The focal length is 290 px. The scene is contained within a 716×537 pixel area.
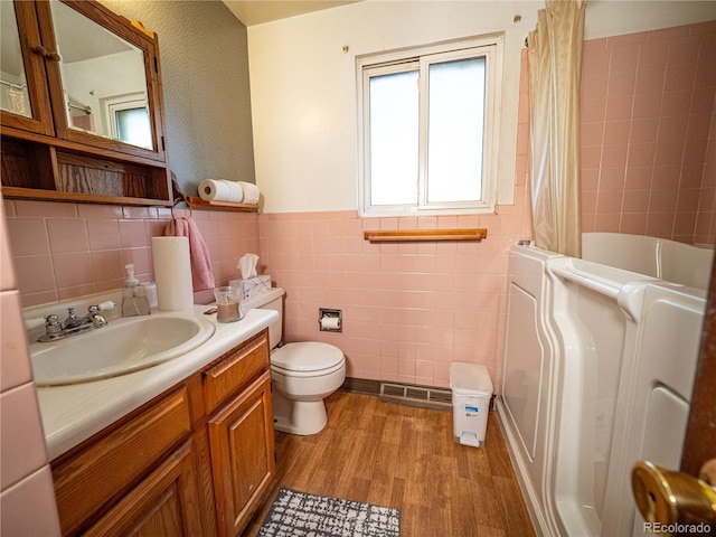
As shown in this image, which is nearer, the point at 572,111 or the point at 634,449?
the point at 634,449

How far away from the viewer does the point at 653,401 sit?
0.54 meters

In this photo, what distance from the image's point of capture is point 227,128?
1.67 metres

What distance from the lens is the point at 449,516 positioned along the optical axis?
1.13 m

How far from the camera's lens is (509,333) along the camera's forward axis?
1.55 m

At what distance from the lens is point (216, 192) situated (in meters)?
1.42

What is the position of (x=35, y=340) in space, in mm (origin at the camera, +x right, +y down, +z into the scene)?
(-910, 204, 807)

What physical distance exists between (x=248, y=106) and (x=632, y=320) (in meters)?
2.13

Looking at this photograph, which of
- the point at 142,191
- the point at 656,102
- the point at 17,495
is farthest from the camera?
the point at 656,102

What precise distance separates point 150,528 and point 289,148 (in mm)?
1820

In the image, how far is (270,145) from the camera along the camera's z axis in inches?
73.9

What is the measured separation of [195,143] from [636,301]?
180 centimetres

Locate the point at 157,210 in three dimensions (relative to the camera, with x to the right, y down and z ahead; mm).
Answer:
(-868, -249, 1235)

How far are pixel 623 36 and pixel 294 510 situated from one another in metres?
2.65

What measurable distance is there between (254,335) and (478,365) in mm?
1326

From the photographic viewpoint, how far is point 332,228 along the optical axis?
1.85 meters

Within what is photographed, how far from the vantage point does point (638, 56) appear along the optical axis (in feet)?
4.63

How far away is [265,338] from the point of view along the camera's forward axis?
1105mm

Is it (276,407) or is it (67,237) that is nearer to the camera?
(67,237)

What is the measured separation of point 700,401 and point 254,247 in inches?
77.8

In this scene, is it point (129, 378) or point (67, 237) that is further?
point (67, 237)

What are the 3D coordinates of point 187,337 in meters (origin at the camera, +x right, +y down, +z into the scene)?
(-0.59, 0.24, 0.98)

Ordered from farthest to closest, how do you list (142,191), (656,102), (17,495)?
(656,102), (142,191), (17,495)
